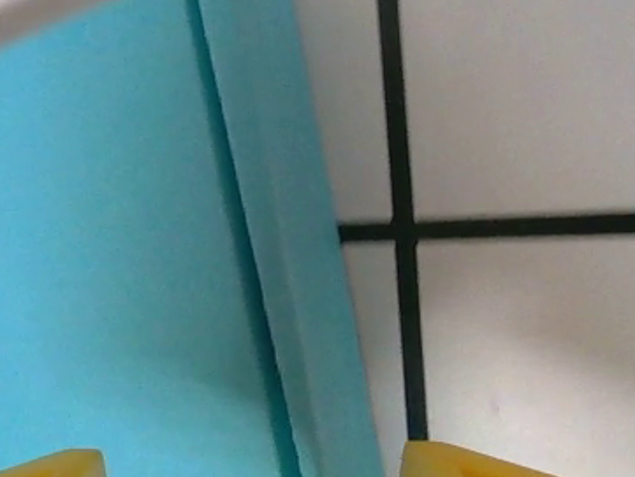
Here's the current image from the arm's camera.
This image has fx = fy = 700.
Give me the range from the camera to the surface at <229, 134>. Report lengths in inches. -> 3.7
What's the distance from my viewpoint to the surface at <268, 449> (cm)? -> 9.8
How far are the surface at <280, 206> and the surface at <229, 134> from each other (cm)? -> 1.2
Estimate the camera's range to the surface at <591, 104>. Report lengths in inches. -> 4.3
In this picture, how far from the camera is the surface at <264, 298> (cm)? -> 9.7
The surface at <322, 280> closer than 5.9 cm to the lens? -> No
